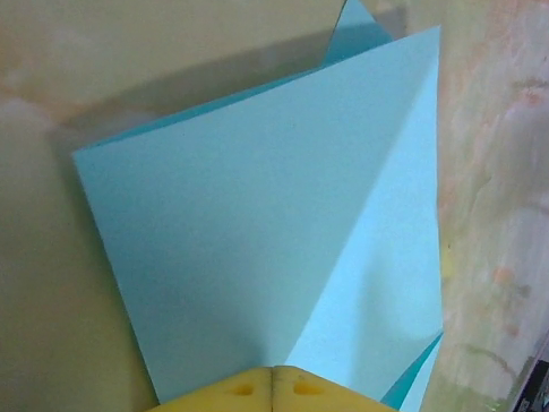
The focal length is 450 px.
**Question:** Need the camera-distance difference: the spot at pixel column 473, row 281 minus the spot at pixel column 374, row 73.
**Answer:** 115 mm.

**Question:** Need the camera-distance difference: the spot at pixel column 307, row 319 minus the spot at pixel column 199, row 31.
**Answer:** 26 mm.

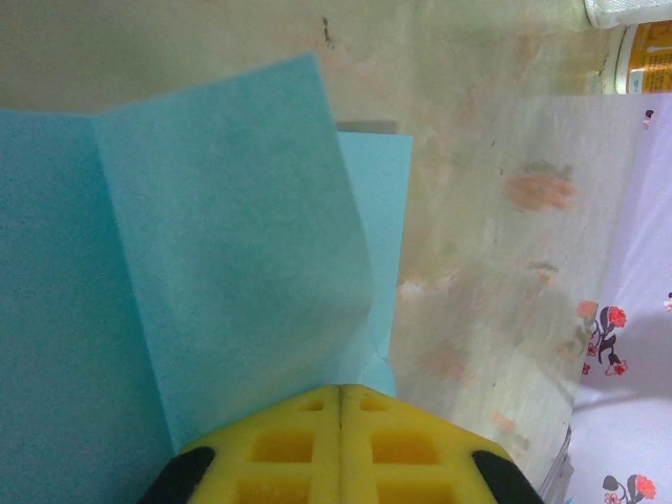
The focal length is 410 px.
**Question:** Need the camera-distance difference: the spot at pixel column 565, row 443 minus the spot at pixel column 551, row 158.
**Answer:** 414 mm.

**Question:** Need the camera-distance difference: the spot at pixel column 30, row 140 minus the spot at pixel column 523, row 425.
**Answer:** -267 mm.

